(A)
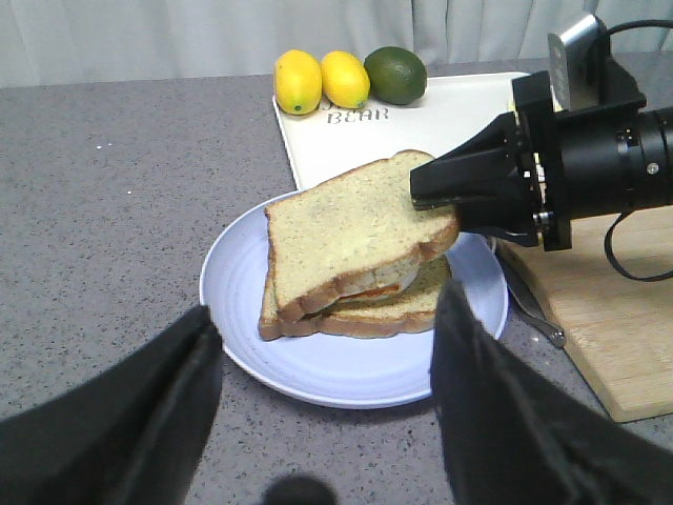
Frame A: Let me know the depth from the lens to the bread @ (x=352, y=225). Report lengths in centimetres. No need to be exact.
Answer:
36 cm
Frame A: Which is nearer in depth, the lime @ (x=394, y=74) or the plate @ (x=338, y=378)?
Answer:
The plate
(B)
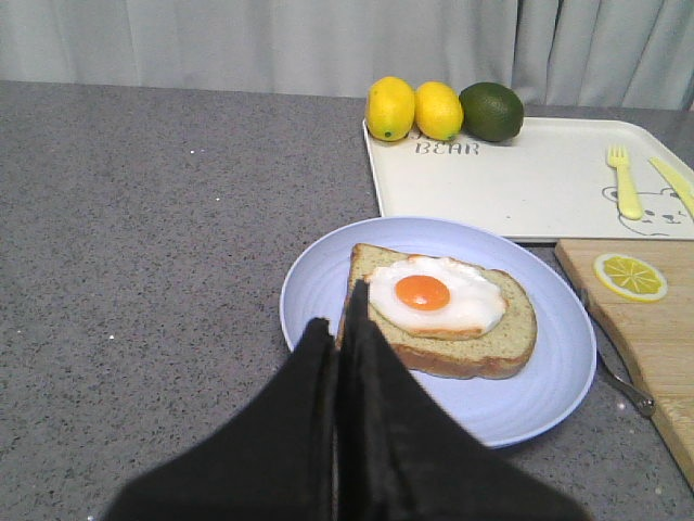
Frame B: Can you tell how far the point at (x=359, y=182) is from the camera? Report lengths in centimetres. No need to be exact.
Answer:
58 cm
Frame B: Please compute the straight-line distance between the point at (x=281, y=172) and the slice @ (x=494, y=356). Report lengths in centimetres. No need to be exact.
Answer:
32 cm
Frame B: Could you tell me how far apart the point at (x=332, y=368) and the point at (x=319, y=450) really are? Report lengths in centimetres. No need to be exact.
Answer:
4 cm
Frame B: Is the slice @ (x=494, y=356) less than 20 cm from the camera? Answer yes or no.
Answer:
No
